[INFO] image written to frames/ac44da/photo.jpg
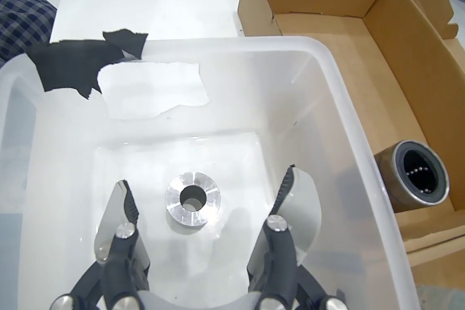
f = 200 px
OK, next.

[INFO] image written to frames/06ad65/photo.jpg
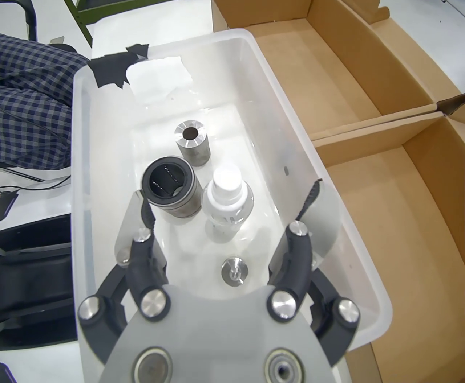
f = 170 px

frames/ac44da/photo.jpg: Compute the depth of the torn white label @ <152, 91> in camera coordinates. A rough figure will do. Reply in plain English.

14 cm from the camera.

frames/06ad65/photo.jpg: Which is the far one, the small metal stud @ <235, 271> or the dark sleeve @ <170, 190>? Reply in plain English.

The dark sleeve is the more distant one.

